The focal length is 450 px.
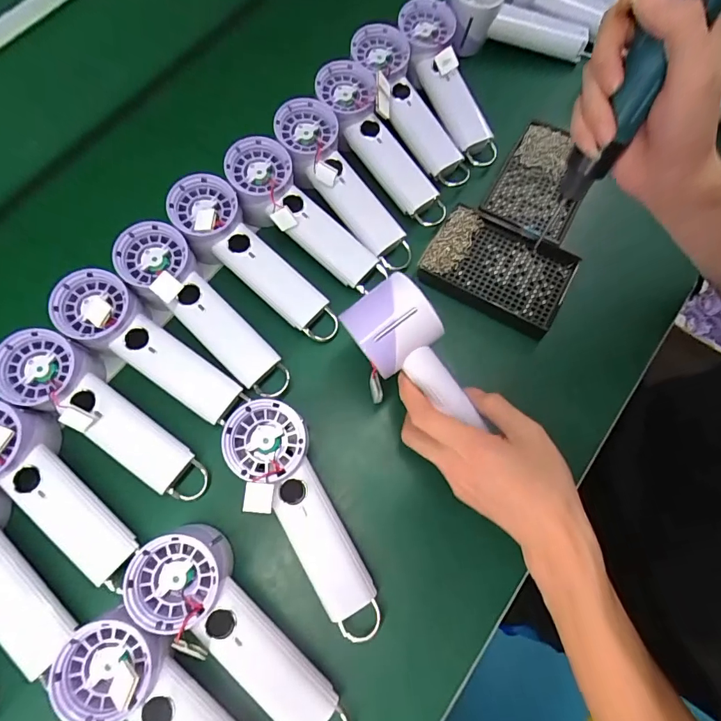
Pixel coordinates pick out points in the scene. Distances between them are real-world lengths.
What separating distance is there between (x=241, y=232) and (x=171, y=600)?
12.50 inches

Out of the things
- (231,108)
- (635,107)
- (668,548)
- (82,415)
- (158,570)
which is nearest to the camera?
(635,107)

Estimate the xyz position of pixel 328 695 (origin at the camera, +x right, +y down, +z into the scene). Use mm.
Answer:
(-23, 241, 323)

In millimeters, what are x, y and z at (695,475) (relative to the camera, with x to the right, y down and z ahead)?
(302, 103, 404)

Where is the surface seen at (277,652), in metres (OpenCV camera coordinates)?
(-0.060, 0.211, 0.325)

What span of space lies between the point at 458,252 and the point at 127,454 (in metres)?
0.358

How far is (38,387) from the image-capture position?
1.221ft

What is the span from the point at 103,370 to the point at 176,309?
9.3 centimetres

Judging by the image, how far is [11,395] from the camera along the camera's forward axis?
14.20 inches

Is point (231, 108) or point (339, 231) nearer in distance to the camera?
point (339, 231)

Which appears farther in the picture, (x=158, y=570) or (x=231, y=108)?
(x=231, y=108)

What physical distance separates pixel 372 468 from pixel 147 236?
0.296 meters

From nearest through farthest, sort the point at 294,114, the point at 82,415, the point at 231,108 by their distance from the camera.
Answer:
the point at 82,415 < the point at 294,114 < the point at 231,108

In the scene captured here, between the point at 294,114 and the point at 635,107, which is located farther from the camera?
the point at 294,114

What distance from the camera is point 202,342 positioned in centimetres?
41.4

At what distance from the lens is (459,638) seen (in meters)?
0.349

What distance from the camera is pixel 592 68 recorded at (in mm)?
288

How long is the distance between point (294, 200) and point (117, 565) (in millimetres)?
360

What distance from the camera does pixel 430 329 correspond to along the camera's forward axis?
0.343m

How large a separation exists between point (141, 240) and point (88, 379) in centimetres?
13.4

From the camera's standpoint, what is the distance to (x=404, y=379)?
0.351 metres

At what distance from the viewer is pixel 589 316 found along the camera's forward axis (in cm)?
48.0

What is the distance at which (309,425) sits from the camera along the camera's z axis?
0.408 meters
